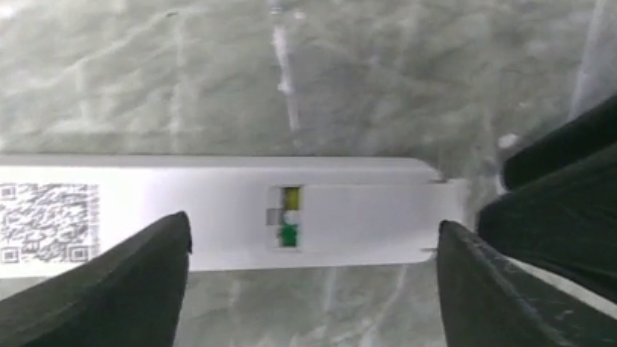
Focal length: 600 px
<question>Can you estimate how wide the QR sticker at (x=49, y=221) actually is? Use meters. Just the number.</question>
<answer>0.03</answer>
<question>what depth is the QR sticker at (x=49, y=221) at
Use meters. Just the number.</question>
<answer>0.18</answer>
